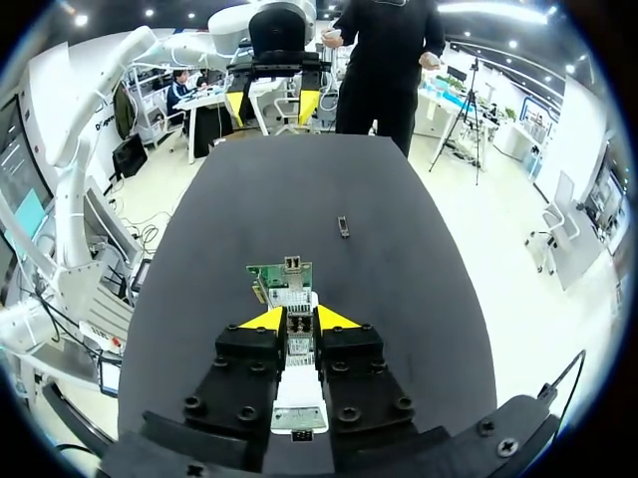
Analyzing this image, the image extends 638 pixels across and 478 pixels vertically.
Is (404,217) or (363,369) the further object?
(404,217)

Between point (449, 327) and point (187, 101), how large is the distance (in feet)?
8.16

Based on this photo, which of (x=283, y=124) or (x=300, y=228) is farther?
(x=283, y=124)

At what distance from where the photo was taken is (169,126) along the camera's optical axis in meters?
2.14

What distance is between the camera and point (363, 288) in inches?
13.24

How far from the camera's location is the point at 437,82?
2.34 meters

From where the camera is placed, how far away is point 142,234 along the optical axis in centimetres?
144.2

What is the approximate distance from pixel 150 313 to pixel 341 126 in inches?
45.66

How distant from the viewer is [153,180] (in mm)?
1979

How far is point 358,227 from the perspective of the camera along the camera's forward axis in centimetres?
42.4

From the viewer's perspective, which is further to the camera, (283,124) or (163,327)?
(283,124)

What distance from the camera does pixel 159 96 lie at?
87.27 inches

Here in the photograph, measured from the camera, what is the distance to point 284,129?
7.555 feet

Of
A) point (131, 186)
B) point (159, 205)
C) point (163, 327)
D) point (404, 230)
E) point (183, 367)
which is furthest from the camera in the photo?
point (131, 186)

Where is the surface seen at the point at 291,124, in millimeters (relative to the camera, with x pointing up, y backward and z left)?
(1293, -2300, 180)

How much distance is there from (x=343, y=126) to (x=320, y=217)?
2.699ft

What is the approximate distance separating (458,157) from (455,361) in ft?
9.89

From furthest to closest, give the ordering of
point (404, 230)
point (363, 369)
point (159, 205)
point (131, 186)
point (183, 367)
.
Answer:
point (131, 186), point (159, 205), point (404, 230), point (183, 367), point (363, 369)

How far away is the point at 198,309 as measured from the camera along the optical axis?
0.31 m

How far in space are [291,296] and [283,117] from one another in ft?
7.37

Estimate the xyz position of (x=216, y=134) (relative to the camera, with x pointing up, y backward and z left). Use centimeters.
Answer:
(108.4, -201.3, 99.6)

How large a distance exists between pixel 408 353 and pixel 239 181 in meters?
0.55

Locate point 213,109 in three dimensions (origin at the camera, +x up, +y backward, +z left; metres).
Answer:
(1.313, -1.804, 0.985)
